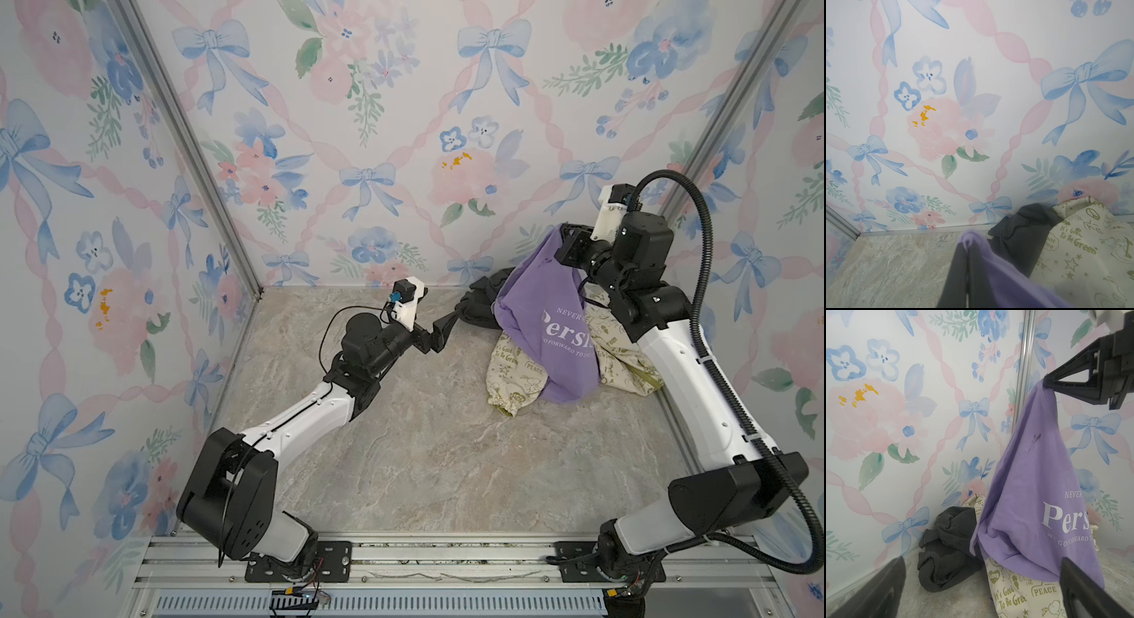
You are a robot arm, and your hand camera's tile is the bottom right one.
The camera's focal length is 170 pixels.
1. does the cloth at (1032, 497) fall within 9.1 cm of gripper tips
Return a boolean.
False
